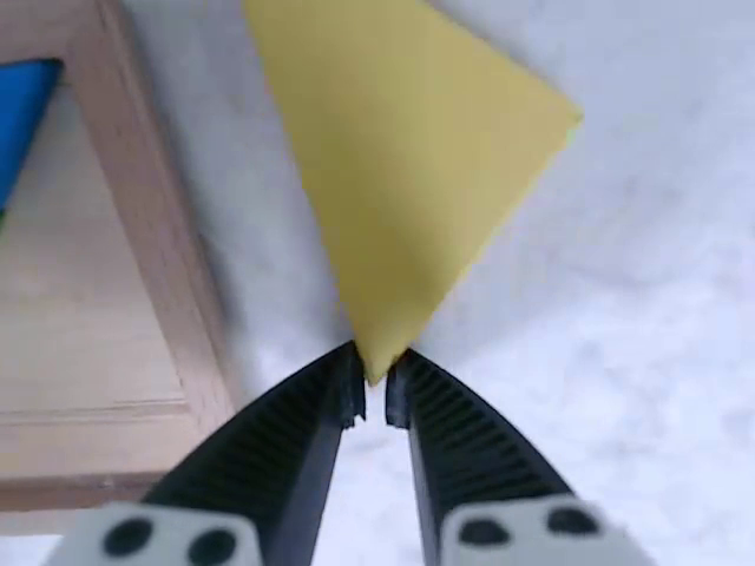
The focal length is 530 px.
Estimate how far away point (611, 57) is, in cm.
9.2
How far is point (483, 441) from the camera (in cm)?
9.5
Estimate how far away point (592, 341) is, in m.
0.12
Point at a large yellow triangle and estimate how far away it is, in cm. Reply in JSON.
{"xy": [422, 132], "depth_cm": 9.9}
